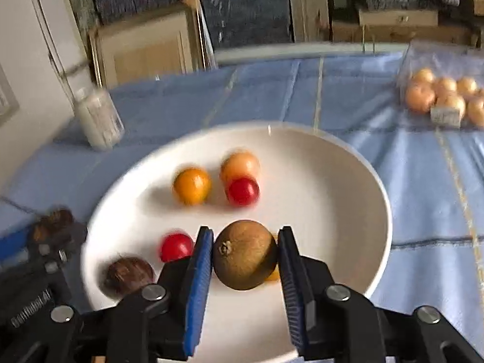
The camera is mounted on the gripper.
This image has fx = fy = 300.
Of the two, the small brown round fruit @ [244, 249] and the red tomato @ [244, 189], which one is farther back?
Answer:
the red tomato
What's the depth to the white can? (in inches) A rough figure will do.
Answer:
about 16 in
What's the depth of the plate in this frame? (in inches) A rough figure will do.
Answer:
about 11 in
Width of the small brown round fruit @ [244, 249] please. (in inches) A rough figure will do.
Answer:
about 1 in
